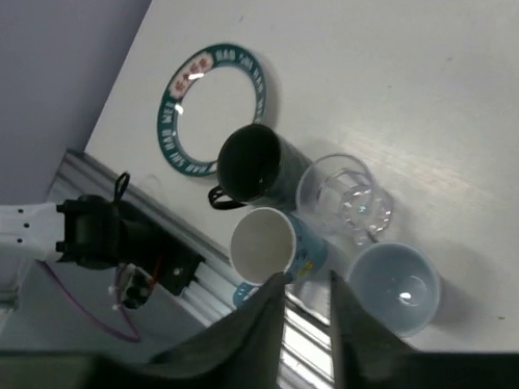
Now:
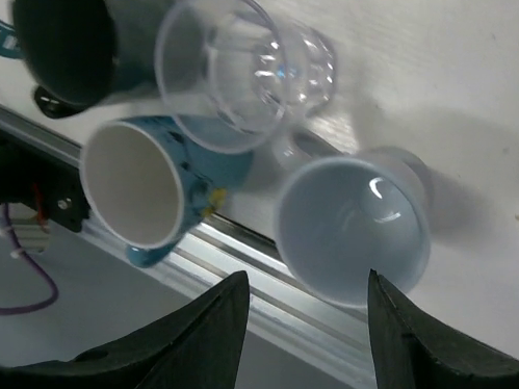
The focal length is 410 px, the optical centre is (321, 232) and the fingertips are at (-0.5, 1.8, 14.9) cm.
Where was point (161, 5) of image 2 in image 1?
[301, 161]
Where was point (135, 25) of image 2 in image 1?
[289, 166]
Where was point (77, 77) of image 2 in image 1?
[239, 187]
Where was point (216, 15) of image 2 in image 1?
[334, 169]
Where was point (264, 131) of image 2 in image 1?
[343, 233]
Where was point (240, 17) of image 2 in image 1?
[347, 173]
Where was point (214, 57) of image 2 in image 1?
[324, 191]
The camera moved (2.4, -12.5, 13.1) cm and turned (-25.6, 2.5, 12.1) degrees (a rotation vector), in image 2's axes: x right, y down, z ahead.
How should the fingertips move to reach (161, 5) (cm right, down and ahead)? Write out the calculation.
In image 1: (301, 161)
Lens distortion: small
With the camera's turn undone = (301, 161) rotated by (25.6, -2.5, -12.1) degrees = (237, -49)
Shift in x = 237 - 161 = 76 px
Pixels from centre = 237 - 321 = -84 px
Depth = (focal length * move right - pixels from centre * move ahead) / shift = (410 * 2.4 - (-84) * 13.1) / 76 = (984 - (-1100.4)) / 76 = 2084.4 / 76 = 27.4 cm
Right of the camera ≈ -10.8 cm
Down from the camera ≈ -15.3 cm
Offset = (right, down, depth) - fingertips = (-10.8, -15.3, 27.4) - (-0.5, 1.8, 14.9) = (-10.3, -17.1, 12.5) cm
Is that point where the fingertips would close? no
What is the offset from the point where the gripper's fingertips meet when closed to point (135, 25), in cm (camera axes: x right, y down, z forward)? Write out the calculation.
In image 1: (289, 166)
Lens distortion: small
With the camera's turn undone = (289, 166) rotated by (25.6, -2.5, -12.1) degrees = (225, -39)
Shift in x = 225 - 135 = 90 px
Pixels from centre = 225 - 321 = -96 px
Depth = (focal length * move right - pixels from centre * move ahead) / shift = (410 * 2.4 - (-96) * 13.1) / 90 = (984 - (-1257.6)) / 90 = 2241.6 / 90 = 24.9 cm
Right of the camera ≈ -11.4 cm
Down from the camera ≈ -12.7 cm
Offset = (right, down, depth) - fingertips = (-11.4, -12.7, 24.9) - (-0.5, 1.8, 14.9) = (-10.9, -14.5, 10.0) cm
Is that point where the fingertips would close? no
